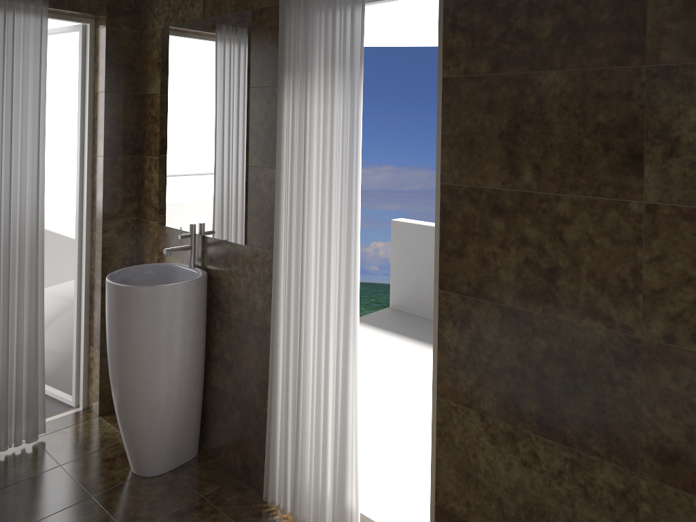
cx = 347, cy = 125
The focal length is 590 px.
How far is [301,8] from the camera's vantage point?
240cm

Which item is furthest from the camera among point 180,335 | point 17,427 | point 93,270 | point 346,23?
point 93,270

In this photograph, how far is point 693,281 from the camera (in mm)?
1460

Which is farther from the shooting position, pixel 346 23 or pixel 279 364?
pixel 279 364

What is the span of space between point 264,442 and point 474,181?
1.59 meters

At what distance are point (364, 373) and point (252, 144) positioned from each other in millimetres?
2081

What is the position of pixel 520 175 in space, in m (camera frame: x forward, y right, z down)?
(1.78, 0.52, 0.15)

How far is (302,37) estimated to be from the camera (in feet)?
7.85

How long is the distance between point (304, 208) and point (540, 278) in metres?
0.98

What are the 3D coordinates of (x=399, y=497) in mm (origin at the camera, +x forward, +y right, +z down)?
(2608, 228, 1649)

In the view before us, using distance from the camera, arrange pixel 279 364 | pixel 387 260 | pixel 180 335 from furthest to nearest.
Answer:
pixel 387 260 → pixel 180 335 → pixel 279 364

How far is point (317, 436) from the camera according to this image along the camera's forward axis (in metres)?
2.28

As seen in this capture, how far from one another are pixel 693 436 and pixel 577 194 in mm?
645

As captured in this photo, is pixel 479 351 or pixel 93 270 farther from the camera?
pixel 93 270

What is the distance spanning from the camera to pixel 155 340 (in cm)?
257

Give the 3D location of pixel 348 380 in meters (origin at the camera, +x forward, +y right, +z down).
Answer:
(2.19, 0.00, 0.95)

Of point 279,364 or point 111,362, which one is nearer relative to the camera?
point 279,364

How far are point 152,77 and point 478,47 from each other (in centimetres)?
206

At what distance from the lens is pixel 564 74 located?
66.5 inches

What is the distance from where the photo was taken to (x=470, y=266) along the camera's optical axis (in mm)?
1891

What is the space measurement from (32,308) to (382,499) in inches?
74.8

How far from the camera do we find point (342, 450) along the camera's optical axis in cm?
218

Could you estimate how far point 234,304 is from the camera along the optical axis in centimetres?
274
